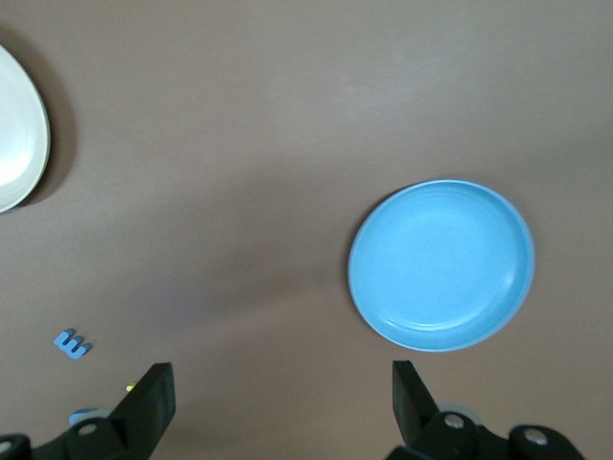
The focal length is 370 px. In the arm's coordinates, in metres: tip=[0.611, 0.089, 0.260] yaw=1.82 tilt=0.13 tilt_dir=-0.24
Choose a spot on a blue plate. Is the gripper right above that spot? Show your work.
Blue plate: at (442, 258)
Going straight down, the gripper lands at: (310, 231)
Gap right in the image ≈ 0.147 m
Gap up in the image ≈ -0.030 m
Image right, in the arm's axes = (cos(yaw), sin(yaw)) = (cos(1.82), sin(1.82)) = (-0.247, 0.969)
Image up, in the arm's axes = (-sin(yaw), cos(yaw)) = (-0.969, -0.247)
Move = gap right * image right + gap up * image up = 0.147 * (-0.247, 0.969) + (-0.030) * (-0.969, -0.247) = (-0.007, 0.150) m
New position = tip + move = (0.611, 0.089) + (-0.007, 0.150) = (0.604, 0.239) m
Distance to move = sqrt((-0.007)^2 + 0.150^2) = 0.150 m
Lined up (within 0.02 m)? 0.150 >= 0.02, so no
